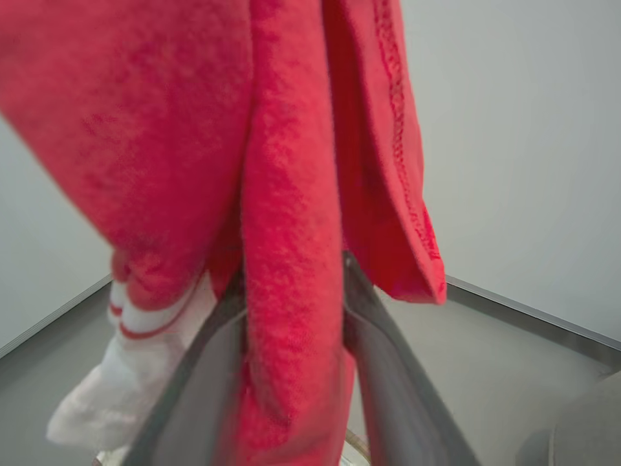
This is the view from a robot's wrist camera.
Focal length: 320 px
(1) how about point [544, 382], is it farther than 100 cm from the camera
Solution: nope
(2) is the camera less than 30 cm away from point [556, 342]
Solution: nope
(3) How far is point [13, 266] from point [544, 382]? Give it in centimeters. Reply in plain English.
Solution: The distance of point [13, 266] from point [544, 382] is about 92.8 cm.
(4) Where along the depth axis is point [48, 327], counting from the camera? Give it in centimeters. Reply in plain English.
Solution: Seen from the camera, point [48, 327] lies at a depth of 57.7 cm.
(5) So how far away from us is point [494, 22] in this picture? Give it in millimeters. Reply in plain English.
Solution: The estimated depth of point [494, 22] from the camera is 429 mm.
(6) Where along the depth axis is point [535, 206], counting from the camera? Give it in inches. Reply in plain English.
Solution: Point [535, 206] sits 20.8 in from the camera.
